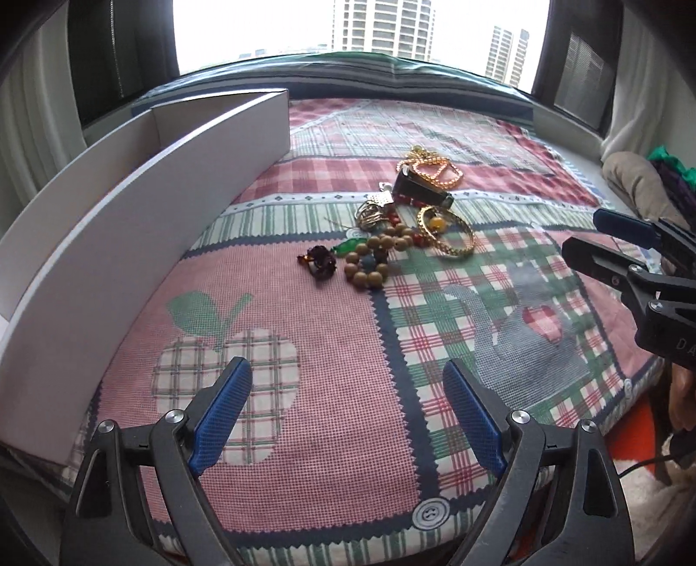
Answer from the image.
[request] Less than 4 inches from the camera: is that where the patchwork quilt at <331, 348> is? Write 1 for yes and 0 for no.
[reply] 0
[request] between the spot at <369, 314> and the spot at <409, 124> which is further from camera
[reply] the spot at <409, 124>
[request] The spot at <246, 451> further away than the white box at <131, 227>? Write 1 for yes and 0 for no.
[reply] 0
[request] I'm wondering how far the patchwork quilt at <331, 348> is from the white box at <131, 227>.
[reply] 7.8 inches
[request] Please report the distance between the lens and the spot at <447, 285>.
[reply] 9.4 inches
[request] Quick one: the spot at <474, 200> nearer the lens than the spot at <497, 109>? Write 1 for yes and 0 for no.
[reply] 1
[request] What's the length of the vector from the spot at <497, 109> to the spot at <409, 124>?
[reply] 17.6 inches
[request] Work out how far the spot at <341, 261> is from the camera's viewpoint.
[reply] 9.9 inches
